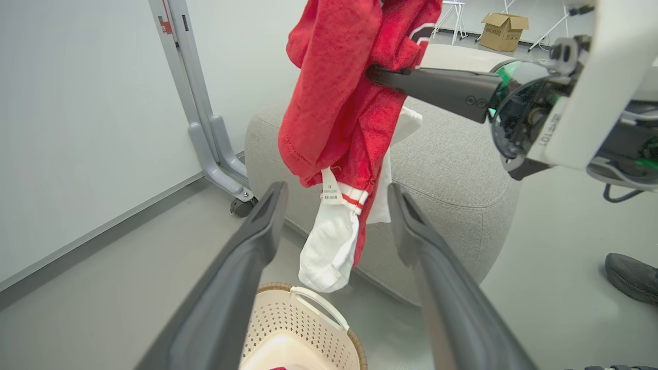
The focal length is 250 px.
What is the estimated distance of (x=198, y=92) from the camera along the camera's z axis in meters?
0.692

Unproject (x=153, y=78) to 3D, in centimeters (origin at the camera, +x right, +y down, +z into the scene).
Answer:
(-41.9, -23.3, 58.9)

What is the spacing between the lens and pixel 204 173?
2.605ft

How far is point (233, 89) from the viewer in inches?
30.60

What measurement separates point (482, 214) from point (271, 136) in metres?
0.403

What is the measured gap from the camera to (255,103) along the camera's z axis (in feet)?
2.844

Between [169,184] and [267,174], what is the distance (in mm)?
365

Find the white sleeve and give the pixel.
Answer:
[329,246]

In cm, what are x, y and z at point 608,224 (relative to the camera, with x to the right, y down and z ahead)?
(89.1, 15.9, 75.7)

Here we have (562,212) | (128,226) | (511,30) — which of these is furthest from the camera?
(511,30)

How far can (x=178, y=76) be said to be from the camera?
0.636 metres

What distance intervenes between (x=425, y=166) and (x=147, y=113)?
648 millimetres

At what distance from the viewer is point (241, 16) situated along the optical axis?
2.314ft

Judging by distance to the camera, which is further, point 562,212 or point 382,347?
point 562,212

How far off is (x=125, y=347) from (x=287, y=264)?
36.2 centimetres

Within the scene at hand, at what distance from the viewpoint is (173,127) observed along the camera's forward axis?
673 mm

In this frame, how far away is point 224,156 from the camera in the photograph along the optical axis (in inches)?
32.18

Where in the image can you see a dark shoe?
(632, 272)

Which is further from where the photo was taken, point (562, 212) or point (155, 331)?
point (562, 212)
